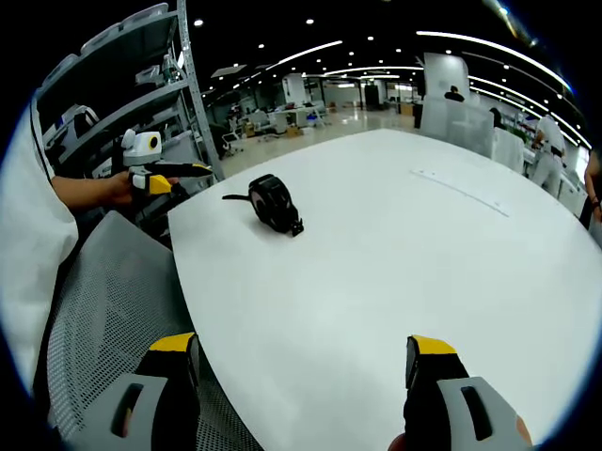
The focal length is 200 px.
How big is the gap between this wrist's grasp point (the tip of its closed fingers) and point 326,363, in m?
0.070

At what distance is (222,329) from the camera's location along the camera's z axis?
20.3 cm

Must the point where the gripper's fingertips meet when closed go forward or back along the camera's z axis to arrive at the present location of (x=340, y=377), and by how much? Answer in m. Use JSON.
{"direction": "forward", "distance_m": 0.024}

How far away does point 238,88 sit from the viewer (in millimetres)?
4375

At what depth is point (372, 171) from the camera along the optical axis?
1.475 ft

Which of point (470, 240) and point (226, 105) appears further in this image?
point (226, 105)

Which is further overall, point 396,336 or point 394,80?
point 394,80

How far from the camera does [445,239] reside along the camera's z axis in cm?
25.2

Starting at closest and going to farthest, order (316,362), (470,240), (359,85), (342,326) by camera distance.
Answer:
(316,362) → (342,326) → (470,240) → (359,85)

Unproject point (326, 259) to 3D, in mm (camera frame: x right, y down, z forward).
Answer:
(31, 28, 263)

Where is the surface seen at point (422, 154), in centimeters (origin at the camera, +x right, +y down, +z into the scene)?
(38.9, -27.5, 52.4)

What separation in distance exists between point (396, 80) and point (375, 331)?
21.012 ft

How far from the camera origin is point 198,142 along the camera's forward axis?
3.624 feet

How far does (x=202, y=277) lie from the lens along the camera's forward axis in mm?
271

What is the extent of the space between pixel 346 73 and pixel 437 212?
6372 millimetres

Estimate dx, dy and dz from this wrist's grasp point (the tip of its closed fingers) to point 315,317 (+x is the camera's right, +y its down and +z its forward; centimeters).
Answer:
(0.9, 2.3, 7.8)

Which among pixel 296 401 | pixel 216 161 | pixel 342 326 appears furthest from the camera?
pixel 216 161

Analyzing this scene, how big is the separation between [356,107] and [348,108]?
10.66 inches

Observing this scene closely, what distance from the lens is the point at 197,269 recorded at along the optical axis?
0.947ft

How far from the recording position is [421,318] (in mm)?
175

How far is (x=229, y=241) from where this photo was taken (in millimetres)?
328

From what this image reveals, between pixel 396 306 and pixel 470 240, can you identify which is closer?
pixel 396 306

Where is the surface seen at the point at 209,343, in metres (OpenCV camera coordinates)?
(-0.109, 0.121, 0.189)

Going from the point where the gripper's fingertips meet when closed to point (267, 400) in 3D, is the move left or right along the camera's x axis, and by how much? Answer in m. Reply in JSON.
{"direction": "left", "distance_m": 0.037}

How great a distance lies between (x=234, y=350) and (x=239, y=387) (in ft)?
0.141

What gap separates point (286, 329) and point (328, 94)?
244.62 inches

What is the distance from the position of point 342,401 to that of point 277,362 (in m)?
0.076
